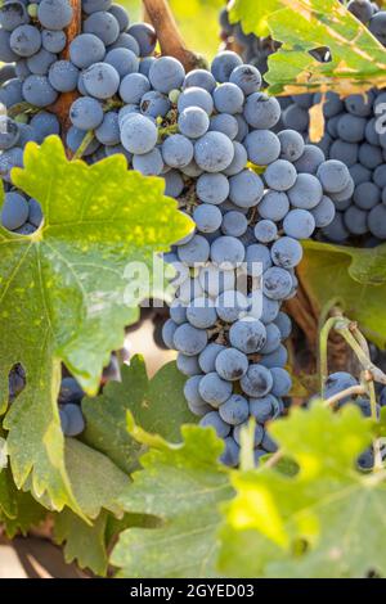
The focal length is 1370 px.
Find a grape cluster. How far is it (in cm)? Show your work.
Position in the image: (230, 233)
Opposite edges: (219, 55), (257, 456)
Apparent size = √((257 - 219)² + (456 - 55)²) = 403 px
Real size ≈ 15.9 cm
Distance = focal length · real size / apparent size = 1370 · 15.9 / 403 = 54.1 cm
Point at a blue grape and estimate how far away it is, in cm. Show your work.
Position in the image: (139, 135)
Opposite edges: (137, 115), (140, 153)
Apparent size = √((140 - 137)² + (153 - 115)²) = 38 px
Real size ≈ 1.5 cm
Distance = focal length · real size / apparent size = 1370 · 1.5 / 38 = 54.1 cm
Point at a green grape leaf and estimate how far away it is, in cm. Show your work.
Position in the image: (175, 506)
Opposite edges: (157, 576), (196, 427)
Apparent size = √((196 - 157)² + (576 - 427)²) = 154 px
Real size ≈ 5.2 cm
Distance = focal length · real size / apparent size = 1370 · 5.2 / 154 = 46.3 cm
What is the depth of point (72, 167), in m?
0.50
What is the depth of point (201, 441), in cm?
46.4
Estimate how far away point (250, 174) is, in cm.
54.1
